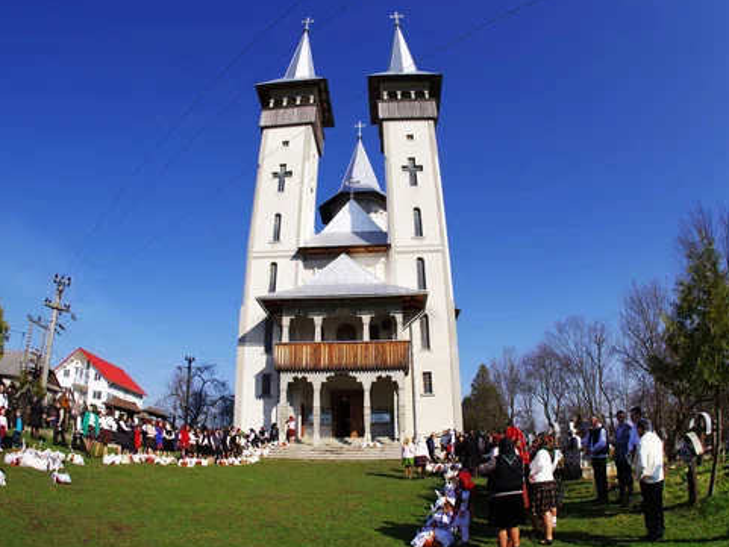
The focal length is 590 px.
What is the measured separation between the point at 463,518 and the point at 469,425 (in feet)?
208

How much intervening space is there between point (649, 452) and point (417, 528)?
13.3 ft

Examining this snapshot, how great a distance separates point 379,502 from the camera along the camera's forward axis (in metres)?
13.0

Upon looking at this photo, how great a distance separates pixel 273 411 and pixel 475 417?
39.0 m

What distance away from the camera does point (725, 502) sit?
927 cm

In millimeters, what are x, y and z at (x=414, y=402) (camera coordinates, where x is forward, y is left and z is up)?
(34343, -2941, -7568)

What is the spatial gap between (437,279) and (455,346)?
15.2ft

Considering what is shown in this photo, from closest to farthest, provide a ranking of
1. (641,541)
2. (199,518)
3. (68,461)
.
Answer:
1. (641,541)
2. (199,518)
3. (68,461)

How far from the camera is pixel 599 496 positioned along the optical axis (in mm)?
11480

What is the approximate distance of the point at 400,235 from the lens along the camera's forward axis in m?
39.3

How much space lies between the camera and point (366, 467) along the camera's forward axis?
22877 millimetres

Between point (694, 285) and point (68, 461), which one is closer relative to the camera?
point (694, 285)

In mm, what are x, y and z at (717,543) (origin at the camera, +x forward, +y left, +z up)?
(7691, -4676, -3571)

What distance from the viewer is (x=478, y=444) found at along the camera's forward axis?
1961cm

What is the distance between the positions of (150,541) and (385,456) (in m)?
19.6

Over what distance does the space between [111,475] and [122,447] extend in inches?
202

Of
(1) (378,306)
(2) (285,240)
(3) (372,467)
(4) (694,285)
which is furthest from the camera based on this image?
(2) (285,240)

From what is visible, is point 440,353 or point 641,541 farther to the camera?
point 440,353

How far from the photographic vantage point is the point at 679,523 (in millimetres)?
9054

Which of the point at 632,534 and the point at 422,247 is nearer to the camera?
the point at 632,534

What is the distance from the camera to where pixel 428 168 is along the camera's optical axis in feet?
135

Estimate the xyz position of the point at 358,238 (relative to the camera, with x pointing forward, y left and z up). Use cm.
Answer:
(4128, 42, 246)

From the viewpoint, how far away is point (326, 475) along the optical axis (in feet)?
63.9
